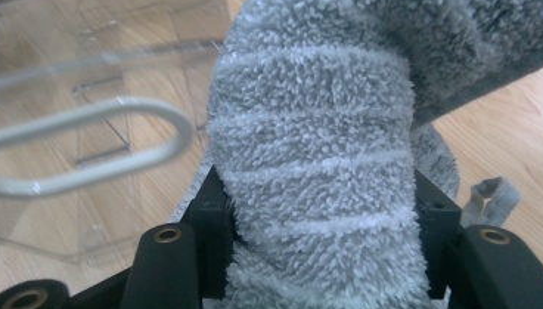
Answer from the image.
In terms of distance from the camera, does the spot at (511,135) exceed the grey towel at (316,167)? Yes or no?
yes
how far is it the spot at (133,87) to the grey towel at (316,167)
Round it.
Approximately 26 centimetres.
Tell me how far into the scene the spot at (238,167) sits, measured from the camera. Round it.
I'd say 7 centimetres.
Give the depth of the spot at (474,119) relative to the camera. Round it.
24 centimetres or so.
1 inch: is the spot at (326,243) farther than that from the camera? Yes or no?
yes
